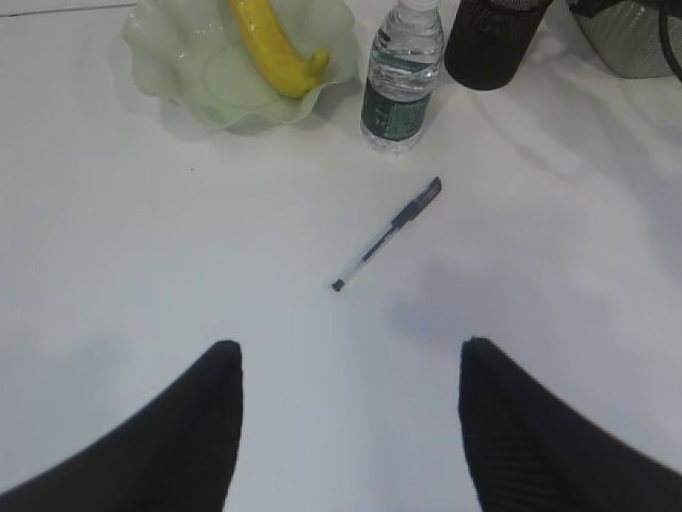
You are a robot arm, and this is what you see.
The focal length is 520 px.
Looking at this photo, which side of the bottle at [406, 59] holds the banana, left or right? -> Left
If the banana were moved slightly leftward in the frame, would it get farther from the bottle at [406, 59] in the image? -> Yes
